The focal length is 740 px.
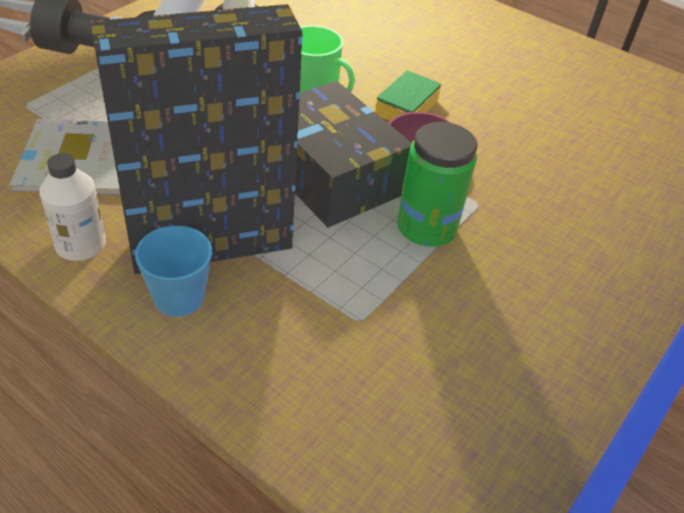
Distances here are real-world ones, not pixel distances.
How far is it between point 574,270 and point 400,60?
0.513 m

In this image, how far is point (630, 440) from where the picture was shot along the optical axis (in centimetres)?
58.8

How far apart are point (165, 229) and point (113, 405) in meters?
0.899

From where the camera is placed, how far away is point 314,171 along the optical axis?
3.073 ft

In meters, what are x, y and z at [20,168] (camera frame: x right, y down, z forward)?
(-0.434, -0.119, 0.983)

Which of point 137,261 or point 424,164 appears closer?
point 137,261

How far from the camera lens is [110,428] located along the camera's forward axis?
1.564 metres

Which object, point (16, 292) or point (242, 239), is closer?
point (242, 239)

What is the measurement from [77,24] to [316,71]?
1.138 ft

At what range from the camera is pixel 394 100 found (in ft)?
3.687

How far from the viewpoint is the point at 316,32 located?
1.156 metres

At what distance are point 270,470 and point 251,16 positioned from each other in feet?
1.465

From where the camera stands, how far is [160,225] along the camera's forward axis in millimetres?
838

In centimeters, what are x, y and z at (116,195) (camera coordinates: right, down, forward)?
(-30.1, -8.1, 97.8)

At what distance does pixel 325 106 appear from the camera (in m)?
1.008

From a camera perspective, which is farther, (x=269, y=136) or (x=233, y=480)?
(x=233, y=480)

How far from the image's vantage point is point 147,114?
72.9 cm

